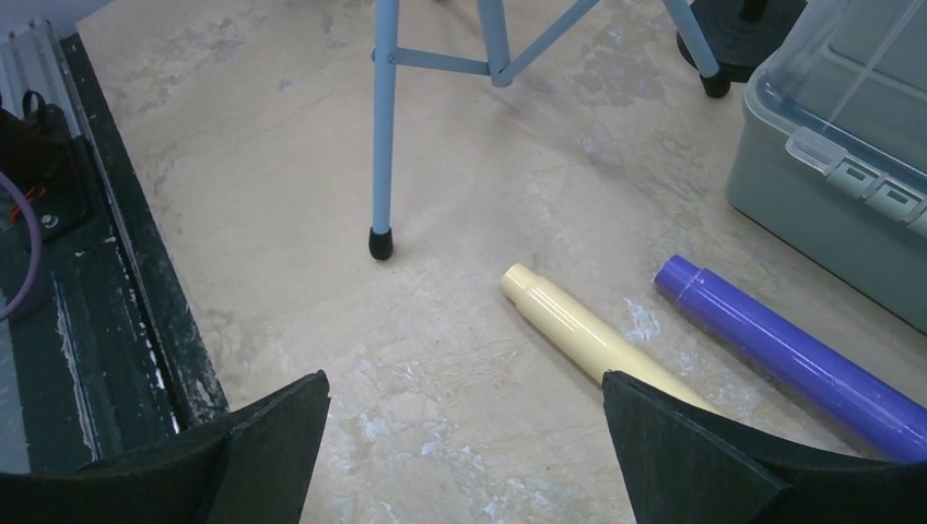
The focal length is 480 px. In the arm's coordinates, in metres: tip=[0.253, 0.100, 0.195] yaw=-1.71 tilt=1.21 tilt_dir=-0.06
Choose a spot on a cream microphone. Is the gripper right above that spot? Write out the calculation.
Cream microphone: at (574, 328)
Where the gripper would land: (517, 448)
Error right in the image: about 0.043 m
Error up in the image: about 0.070 m
Image right, in the arm's axes = (cos(yaw), sin(yaw)) = (cos(-1.71), sin(-1.71)) = (-0.139, -0.990)
Image up, in the arm's axes = (-sin(yaw), cos(yaw)) = (0.990, -0.139)
Move = error right * image right + error up * image up = 0.043 * (-0.139, -0.990) + 0.070 * (0.990, -0.139) = (0.063, -0.052) m
Goal = tip + move = (0.253, 0.100) + (0.063, -0.052) = (0.316, 0.048) m
Distance to move = sqrt(0.063^2 + (-0.052)^2) = 0.082 m
Lined up (within 0.02 m)? 0.082 >= 0.02, so no
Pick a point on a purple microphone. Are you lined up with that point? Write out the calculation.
Purple microphone: at (787, 355)
Where the gripper would land: (517, 448)
Error right in the image: about 0.165 m
Error up in the image: about 0.043 m
Image right, in the arm's axes = (cos(yaw), sin(yaw)) = (cos(-1.71), sin(-1.71)) = (-0.139, -0.990)
Image up, in the arm's axes = (-sin(yaw), cos(yaw)) = (0.990, -0.139)
Move = error right * image right + error up * image up = 0.165 * (-0.139, -0.990) + 0.043 * (0.990, -0.139) = (0.020, -0.169) m
Goal = tip + move = (0.253, 0.100) + (0.020, -0.169) = (0.273, -0.069) m
Distance to move = sqrt(0.020^2 + (-0.169)^2) = 0.170 m
Lined up (within 0.02 m)? 0.170 >= 0.02, so no
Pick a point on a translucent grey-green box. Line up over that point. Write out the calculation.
Translucent grey-green box: at (842, 164)
Where the gripper would land: (517, 448)
Error right in the image: about 0.177 m
Error up in the image: about 0.116 m
Image right, in the arm's axes = (cos(yaw), sin(yaw)) = (cos(-1.71), sin(-1.71)) = (-0.139, -0.990)
Image up, in the arm's axes = (-sin(yaw), cos(yaw)) = (0.990, -0.139)
Move = error right * image right + error up * image up = 0.177 * (-0.139, -0.990) + 0.116 * (0.990, -0.139) = (0.090, -0.191) m
Goal = tip + move = (0.253, 0.100) + (0.090, -0.191) = (0.343, -0.091) m
Distance to move = sqrt(0.090^2 + (-0.191)^2) = 0.211 m
Lined up before the move (within 0.02 m)? 0.211 >= 0.02, so no
